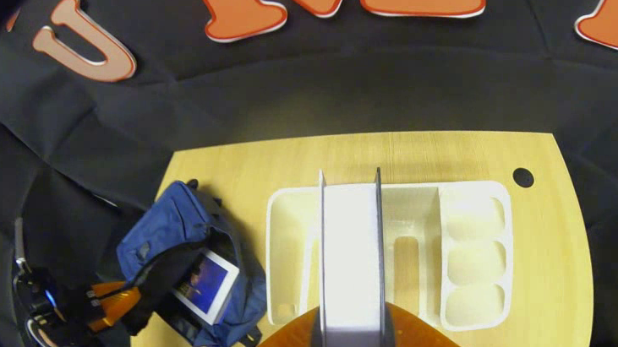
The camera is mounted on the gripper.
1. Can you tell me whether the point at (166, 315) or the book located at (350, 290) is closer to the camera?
The book located at (350, 290)
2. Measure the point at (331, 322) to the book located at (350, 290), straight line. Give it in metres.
Roughly 0.021 metres
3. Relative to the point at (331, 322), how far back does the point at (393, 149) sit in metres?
Roughly 0.474 metres
